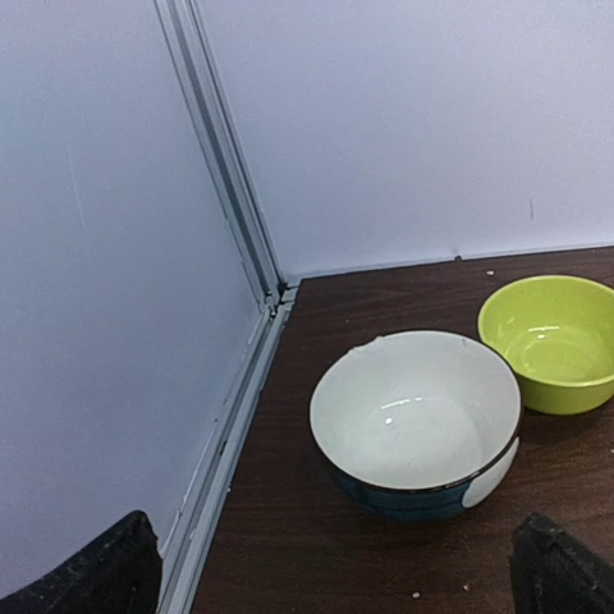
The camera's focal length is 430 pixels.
If something struck the green bowl at (563, 339) on its right as seen in the photo, would the green bowl at (563, 339) move toward the middle or the edge of the frame? Answer in JSON. -> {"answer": "the middle"}
Which way should a virtual pan shift the view, left or right, so that the green bowl at (563, 339) drifts toward the edge? Answer in JSON. -> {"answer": "left"}
